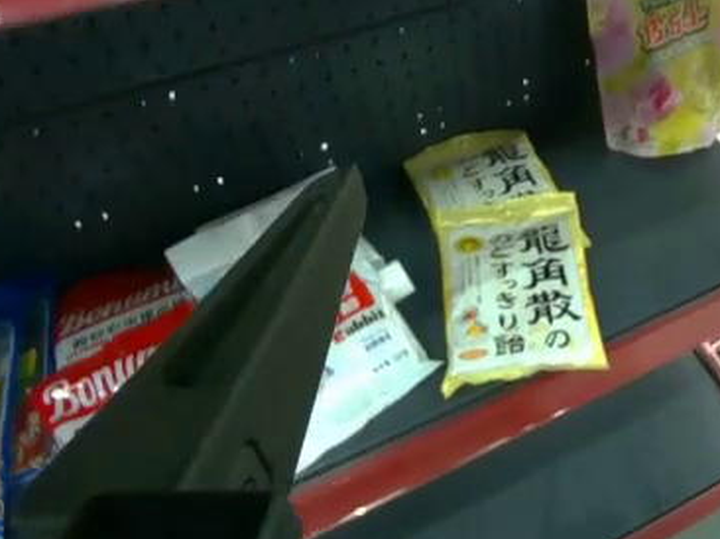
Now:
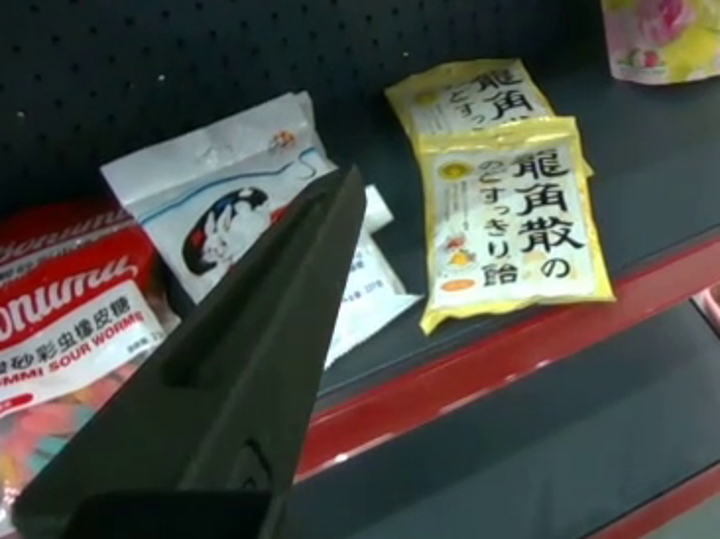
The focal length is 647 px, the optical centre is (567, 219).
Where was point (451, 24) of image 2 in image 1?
[464, 104]
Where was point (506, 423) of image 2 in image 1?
[511, 453]
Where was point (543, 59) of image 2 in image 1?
[546, 130]
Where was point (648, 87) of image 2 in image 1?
[640, 159]
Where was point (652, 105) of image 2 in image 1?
[644, 175]
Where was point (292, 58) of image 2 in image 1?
[322, 139]
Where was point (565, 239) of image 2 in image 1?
[566, 311]
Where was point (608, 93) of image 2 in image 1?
[605, 162]
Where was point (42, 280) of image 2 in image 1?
[118, 352]
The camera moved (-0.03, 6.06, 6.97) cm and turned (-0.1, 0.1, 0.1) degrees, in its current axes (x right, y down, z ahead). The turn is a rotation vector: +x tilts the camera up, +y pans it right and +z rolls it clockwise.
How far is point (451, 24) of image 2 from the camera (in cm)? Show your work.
Same point in image 1: (464, 104)
Lens distortion: small
Corrected for the turn = (464, 104) rotated by (0.1, -0.1, -0.1) degrees = (463, 103)
Disparity in y = 103 - 24 = 79 px
Pixels from centre = 103 - 219 = -116 px
Depth = (focal length × move down - pixels from centre × move ahead) / disparity = (647 × 6.06 - (-116) × 6.97) / 79 = (3920.82 - (-808.52)) / 79 = 4729.34 / 79 = 59.9 cm
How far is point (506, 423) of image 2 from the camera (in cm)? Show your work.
Same point in image 1: (511, 453)
Lens distortion: small
Corrected for the turn = (511, 453) rotated by (0.1, -0.1, -0.1) degrees = (510, 452)
Disparity in y = 452 - 423 = 29 px
Pixels from centre = 452 - 219 = 233 px
Depth = (focal length × move down - pixels from centre × move ahead) / disparity = (647 × 6.06 - 233 × 6.97) / 29 = (3920.82 - 1624.01) / 29 = 2296.81 / 29 = 79.2 cm
